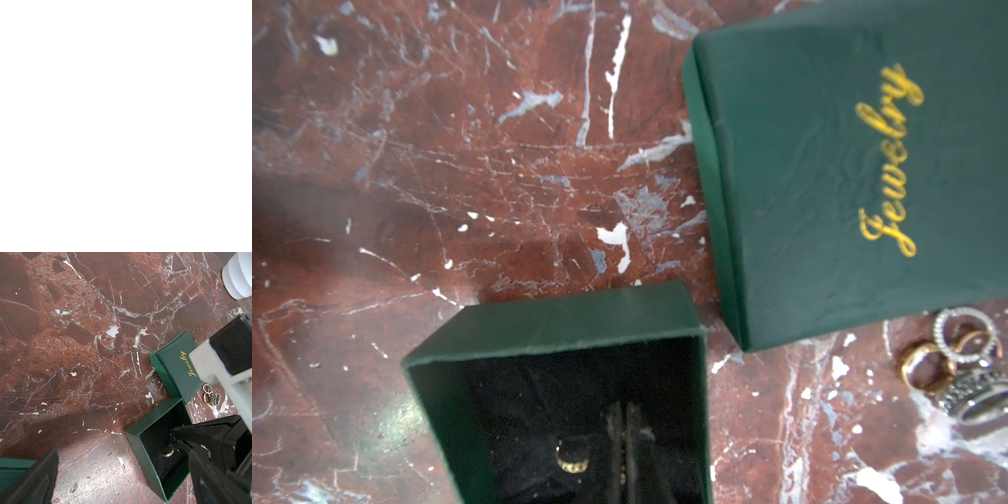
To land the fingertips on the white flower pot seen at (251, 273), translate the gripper 278 mm to the right, 139 mm up and 310 mm forward.
